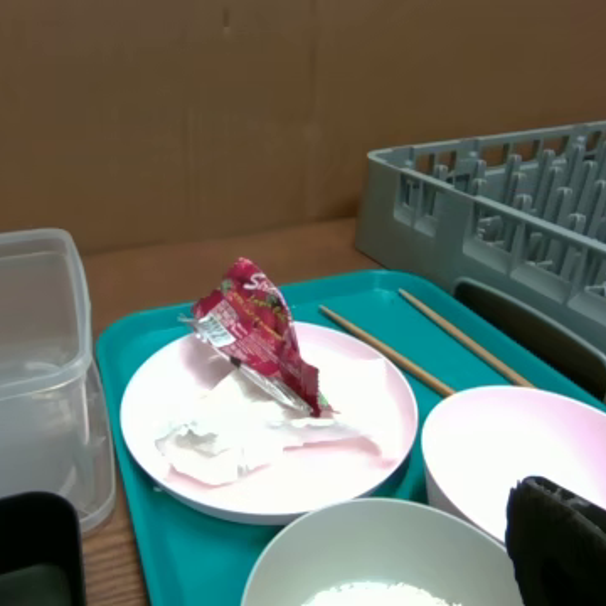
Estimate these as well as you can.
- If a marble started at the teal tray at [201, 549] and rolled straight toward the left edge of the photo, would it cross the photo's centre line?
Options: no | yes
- no
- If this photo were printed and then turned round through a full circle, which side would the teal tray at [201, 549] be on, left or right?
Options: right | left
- left
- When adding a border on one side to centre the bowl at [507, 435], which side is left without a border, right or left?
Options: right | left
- left
